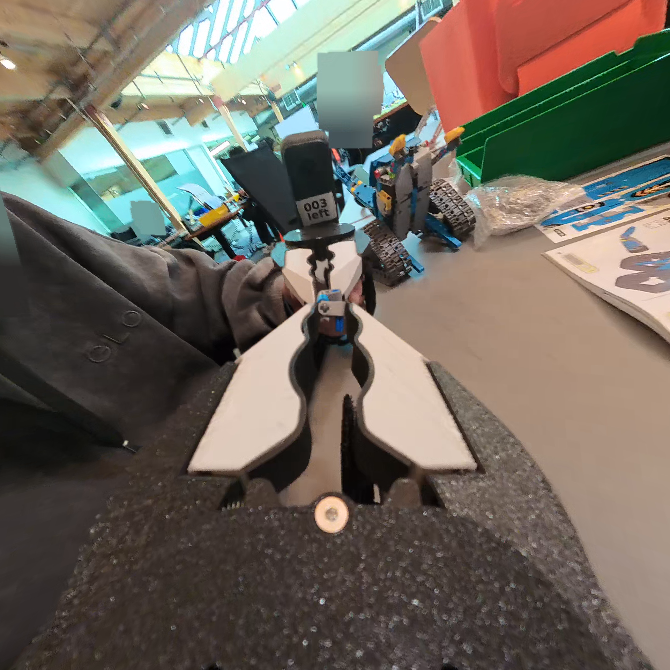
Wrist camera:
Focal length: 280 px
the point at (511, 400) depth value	21 centimeters.
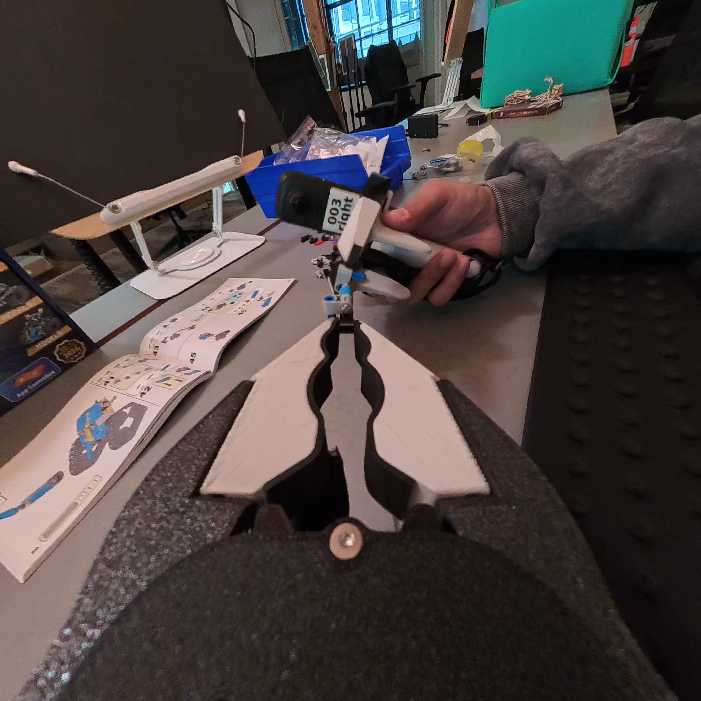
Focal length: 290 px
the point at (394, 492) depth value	7 centimeters.
